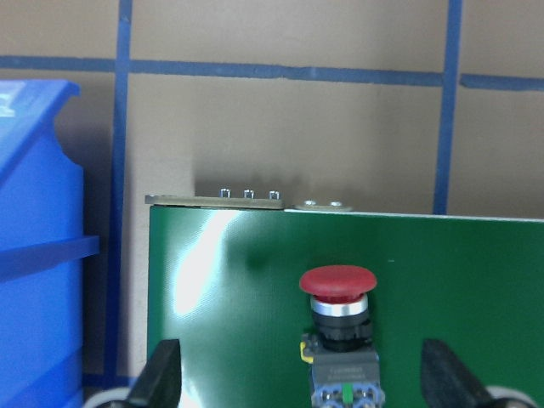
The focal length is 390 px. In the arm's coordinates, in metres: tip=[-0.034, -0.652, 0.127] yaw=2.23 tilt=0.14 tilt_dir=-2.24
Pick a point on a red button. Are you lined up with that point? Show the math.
Red button: at (335, 284)
Going straight down, the gripper lands at: (301, 308)
Offset right in the picture: about 0.019 m
Offset up in the picture: about 0.015 m
Picture right, in the arm's axes = (cos(yaw), sin(yaw)) = (cos(2.23), sin(2.23)) = (-0.612, 0.790)
Picture up, in the arm's axes = (-sin(yaw), cos(yaw)) = (-0.790, -0.612)
Move = offset right * picture right + offset up * picture up = 0.019 * (-0.612, 0.790) + 0.015 * (-0.790, -0.612) = (-0.023, 0.006) m
Target = tip + move = (-0.034, -0.652) + (-0.023, 0.006) = (-0.057, -0.646) m
Length of the move = sqrt((-0.023)^2 + 0.006^2) = 0.024 m
Lined up (within 0.02 m)? 0.024 >= 0.02, so no
